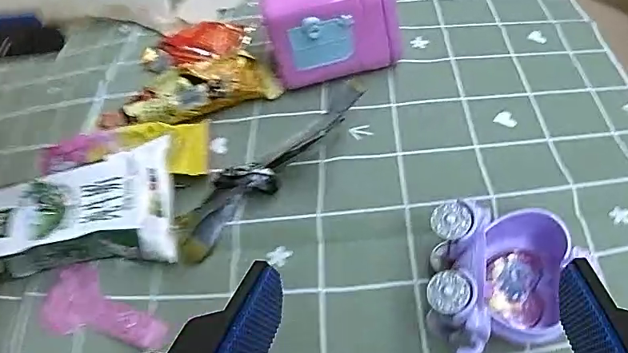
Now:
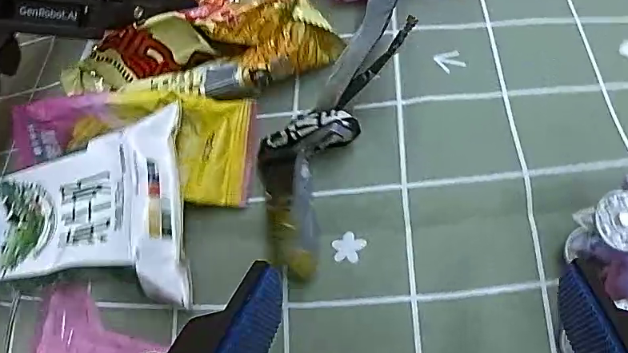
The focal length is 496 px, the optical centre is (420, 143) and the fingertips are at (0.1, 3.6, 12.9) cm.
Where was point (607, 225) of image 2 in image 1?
[439, 225]
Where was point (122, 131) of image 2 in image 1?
[130, 150]
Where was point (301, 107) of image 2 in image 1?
[250, 158]
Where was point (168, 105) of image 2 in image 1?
[161, 136]
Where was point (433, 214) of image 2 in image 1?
[338, 234]
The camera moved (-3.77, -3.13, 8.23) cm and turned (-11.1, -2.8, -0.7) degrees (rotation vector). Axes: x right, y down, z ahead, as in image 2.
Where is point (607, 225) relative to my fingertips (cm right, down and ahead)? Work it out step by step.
In image 1: (439, 225)
Lens distortion: too large to triangulate
Depth ≈ 14.2 cm
Right of the camera ≈ 5.7 cm
Down from the camera ≈ 2.5 cm
From the fingertips = (right, down, depth) - fingertips = (5.7, 2.5, 14.2) - (0.1, 3.6, 12.9) = (5.6, -1.1, 1.3) cm
Is that point where the fingertips would close? no
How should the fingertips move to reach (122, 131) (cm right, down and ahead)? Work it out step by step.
In image 1: (130, 150)
Lens distortion: too large to triangulate
Depth ≈ 18.7 cm
Right of the camera ≈ -12.9 cm
Down from the camera ≈ -0.5 cm
From the fingertips = (right, down, depth) - fingertips = (-12.9, -0.5, 18.7) - (0.1, 3.6, 12.9) = (-13.0, -4.1, 5.8) cm
Is that point where the fingertips would close? no
